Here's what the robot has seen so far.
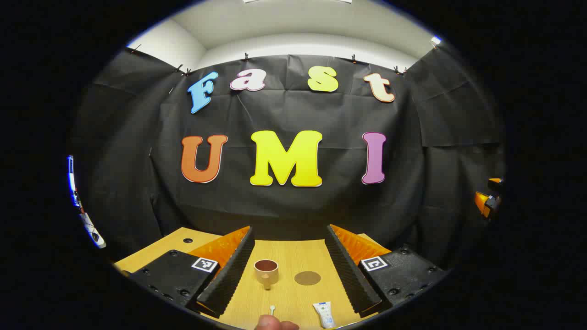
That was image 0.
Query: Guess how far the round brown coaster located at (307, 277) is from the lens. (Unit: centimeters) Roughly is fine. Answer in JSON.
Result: {"result_cm": 40}
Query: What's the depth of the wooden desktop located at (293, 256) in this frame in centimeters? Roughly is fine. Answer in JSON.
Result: {"result_cm": 56}
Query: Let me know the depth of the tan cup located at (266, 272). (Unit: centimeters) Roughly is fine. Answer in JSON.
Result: {"result_cm": 34}
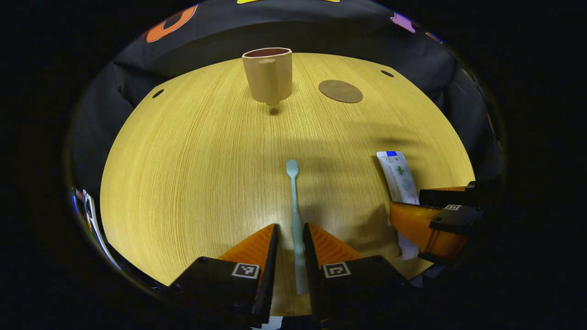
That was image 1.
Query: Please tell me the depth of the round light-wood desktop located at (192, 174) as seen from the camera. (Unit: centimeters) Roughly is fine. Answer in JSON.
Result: {"result_cm": 15}
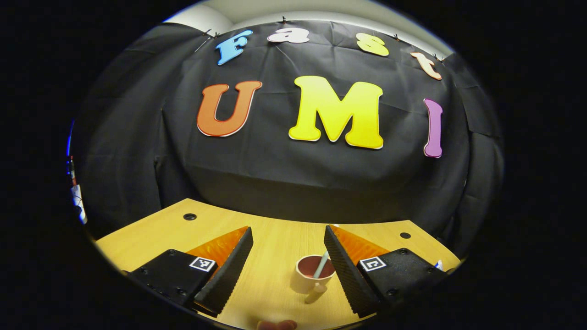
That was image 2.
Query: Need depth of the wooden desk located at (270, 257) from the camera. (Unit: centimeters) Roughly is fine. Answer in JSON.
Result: {"result_cm": 32}
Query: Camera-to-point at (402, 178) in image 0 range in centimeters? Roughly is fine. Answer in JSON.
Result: {"result_cm": 75}
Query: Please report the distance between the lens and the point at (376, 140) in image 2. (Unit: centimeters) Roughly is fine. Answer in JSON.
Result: {"result_cm": 51}
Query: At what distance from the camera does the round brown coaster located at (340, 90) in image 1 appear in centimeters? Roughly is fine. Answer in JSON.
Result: {"result_cm": 23}
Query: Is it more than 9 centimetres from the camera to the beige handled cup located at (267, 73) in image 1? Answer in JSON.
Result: {"result": true}
